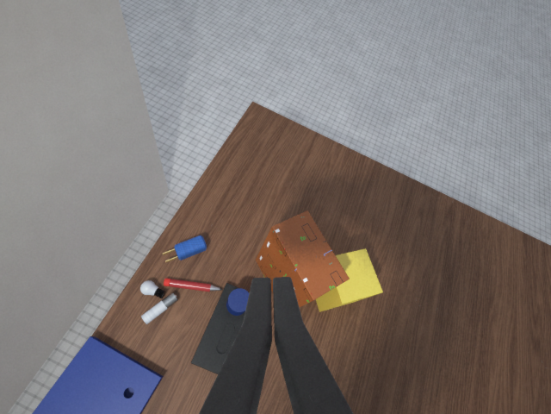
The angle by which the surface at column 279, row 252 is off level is 90°.
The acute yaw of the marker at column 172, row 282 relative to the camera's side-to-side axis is 5°.
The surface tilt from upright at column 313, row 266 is 90°.
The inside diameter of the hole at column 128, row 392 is 0.012 m.
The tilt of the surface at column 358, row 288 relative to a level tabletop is 0°.
